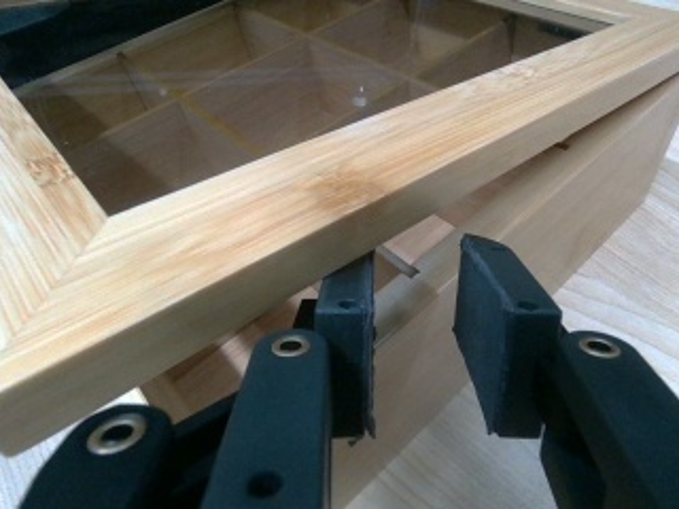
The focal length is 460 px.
[request] How far is the surface at 635,342 from the surface at 22,160 (centimetres)? Tell me briefly.
[reply] They're about 20.0 cm apart.
[request] Out of the surface at 22,160 and the surface at 279,372, which one is the farther away? Tell me briefly.
[reply] The surface at 22,160 is more distant.
[request] I want the one farther from the camera, the surface at 635,342 or the surface at 382,319. Tell me briefly.
[reply] Probably the surface at 635,342.
